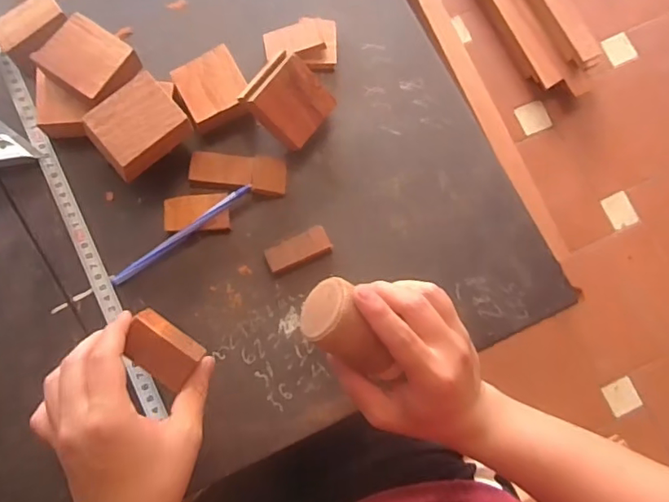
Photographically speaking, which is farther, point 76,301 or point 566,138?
point 566,138

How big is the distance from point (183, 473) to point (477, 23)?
55.76 inches

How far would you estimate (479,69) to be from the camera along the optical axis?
4.643ft

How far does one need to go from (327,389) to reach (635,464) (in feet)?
0.762

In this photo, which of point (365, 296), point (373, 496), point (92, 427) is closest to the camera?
point (92, 427)

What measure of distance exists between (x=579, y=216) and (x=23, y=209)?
1276mm

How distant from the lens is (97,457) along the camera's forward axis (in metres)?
0.317

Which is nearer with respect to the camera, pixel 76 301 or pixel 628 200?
pixel 76 301

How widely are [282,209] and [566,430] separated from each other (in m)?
0.285

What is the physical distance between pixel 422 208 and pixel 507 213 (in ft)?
0.239

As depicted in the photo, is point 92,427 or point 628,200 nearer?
point 92,427

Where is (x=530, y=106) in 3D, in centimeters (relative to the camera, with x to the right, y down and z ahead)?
(50.0, -37.2, 143.2)

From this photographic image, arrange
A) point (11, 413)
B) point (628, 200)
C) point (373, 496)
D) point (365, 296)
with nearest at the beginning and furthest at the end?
point (365, 296), point (11, 413), point (373, 496), point (628, 200)

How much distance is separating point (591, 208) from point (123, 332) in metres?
1.304

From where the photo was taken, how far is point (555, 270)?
1.544 ft

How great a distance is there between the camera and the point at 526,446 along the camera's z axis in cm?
41.7

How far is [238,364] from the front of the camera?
17.33 inches

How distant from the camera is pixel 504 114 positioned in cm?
139.9

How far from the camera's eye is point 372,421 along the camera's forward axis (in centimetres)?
41.1

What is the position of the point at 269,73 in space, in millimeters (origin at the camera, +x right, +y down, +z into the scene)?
(-54, -146, 444)

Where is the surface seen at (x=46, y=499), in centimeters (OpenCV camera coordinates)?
(-22.9, 19.9, 41.9)

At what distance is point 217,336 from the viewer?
0.444 meters

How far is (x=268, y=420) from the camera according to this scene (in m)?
0.432
